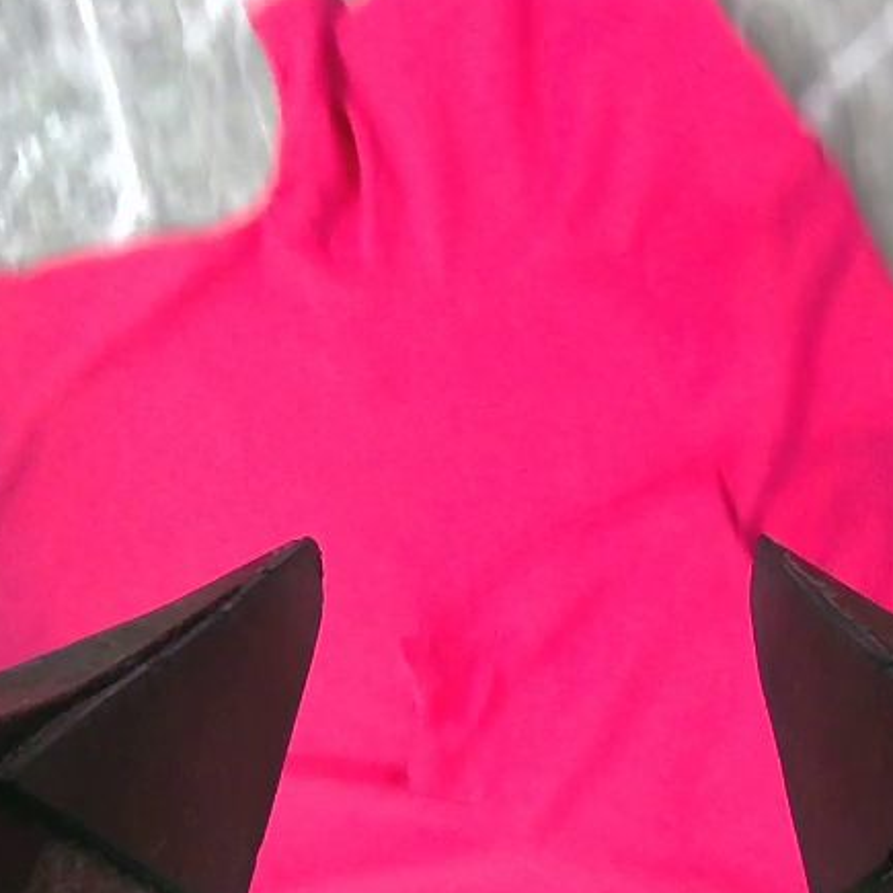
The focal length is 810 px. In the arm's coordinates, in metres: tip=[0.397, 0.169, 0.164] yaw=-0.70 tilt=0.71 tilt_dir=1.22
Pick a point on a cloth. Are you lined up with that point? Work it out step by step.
Cloth: at (555, 327)
Spot straight below the gripper: (666, 431)
Offset right in the picture ≈ -0.040 m
Offset up in the picture ≈ 0.035 m
Picture right, in the arm's axes = (cos(yaw), sin(yaw)) = (cos(-0.70), sin(-0.70)) = (0.765, -0.644)
Picture up, in the arm's axes = (-sin(yaw), cos(yaw)) = (0.644, 0.765)
Move = offset right × picture right + offset up × picture up = -0.040 × (0.765, -0.644) + 0.035 × (0.644, 0.765) = (-0.008, 0.053) m
New position = tip + move = (0.397, 0.169) + (-0.008, 0.053) = (0.389, 0.222) m
Distance to move = √((-0.008)² + 0.053²) = 0.054 m
Lined up (within 0.02 m)? 0.054 ≥ 0.02, so no
